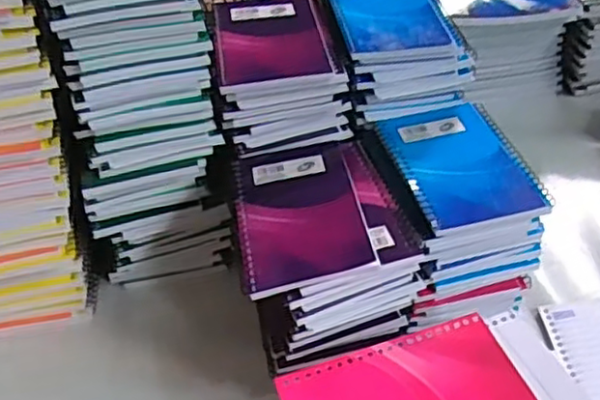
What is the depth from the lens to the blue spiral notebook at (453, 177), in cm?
48.7
